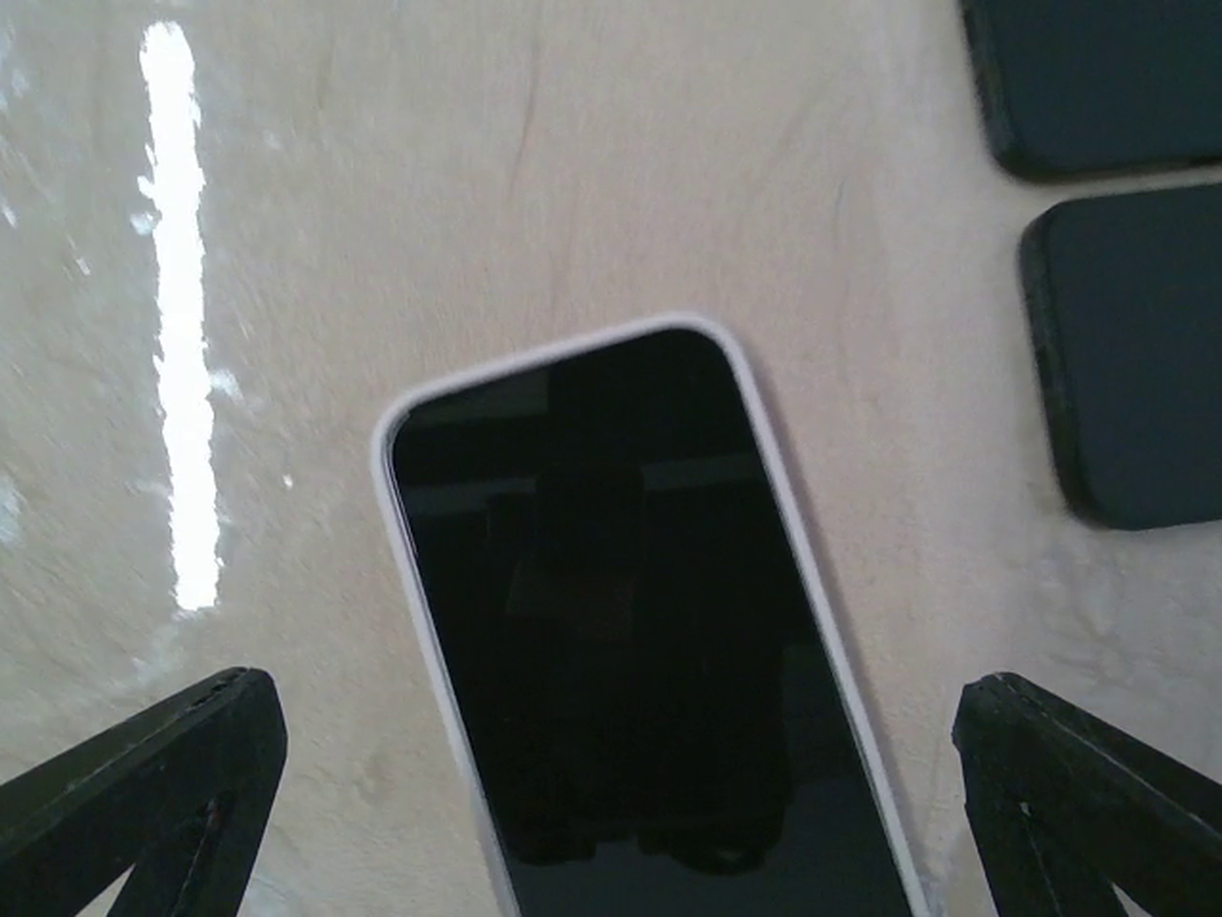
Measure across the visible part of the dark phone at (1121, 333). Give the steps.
Actual span: about 7.0 cm
Opposite edges: (1121, 195), (1121, 528)
Span in the image = 528 - 195 = 333 px
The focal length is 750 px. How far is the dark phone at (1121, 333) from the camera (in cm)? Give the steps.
Depth = focal length * actual span / span in the image = 750 * 7.0 / 333 = 15.8 cm
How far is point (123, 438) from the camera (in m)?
0.151
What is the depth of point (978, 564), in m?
0.157
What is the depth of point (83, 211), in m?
0.154
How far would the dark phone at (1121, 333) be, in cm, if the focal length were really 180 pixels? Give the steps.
Depth = focal length * actual span / span in the image = 180 * 7.0 / 333 = 3.8 cm
